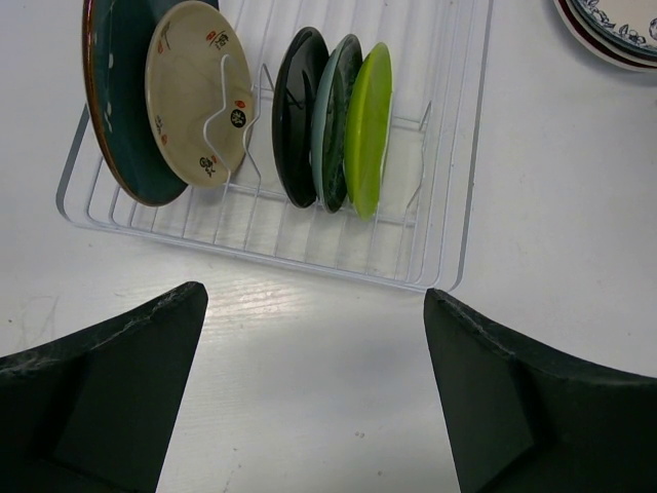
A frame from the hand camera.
left or right from the gripper to the rack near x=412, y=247 ... Right.
the small dark plate near x=306, y=57 ahead of fingertips along the gripper's axis ... 23 cm.
Euclidean distance to the large dark teal plate near x=117, y=28 from fingertips ... 22 cm.
tool tip to the lime green plate near x=368, y=115 ... 20 cm.
L/R of the small dark plate near x=306, y=57 w.r.t. gripper ... Left.
